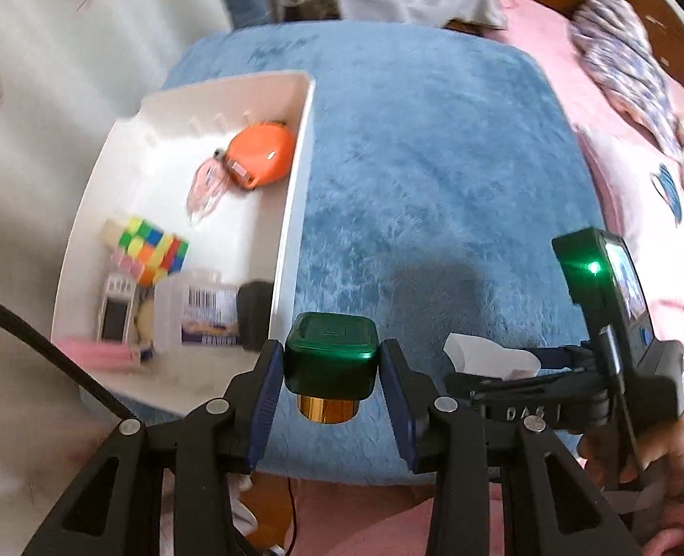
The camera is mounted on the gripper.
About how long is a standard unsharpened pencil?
About 19 cm (7.5 inches)
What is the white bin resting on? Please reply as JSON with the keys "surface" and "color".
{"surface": "soft fabric-like mat", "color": "blue"}
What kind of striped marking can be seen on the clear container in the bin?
A barcode
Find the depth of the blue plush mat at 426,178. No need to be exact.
30 cm
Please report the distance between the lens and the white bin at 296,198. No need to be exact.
23 cm
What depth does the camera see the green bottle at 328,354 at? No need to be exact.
11 cm
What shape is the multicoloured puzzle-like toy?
Roughly a cube
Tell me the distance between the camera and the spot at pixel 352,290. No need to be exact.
28 cm
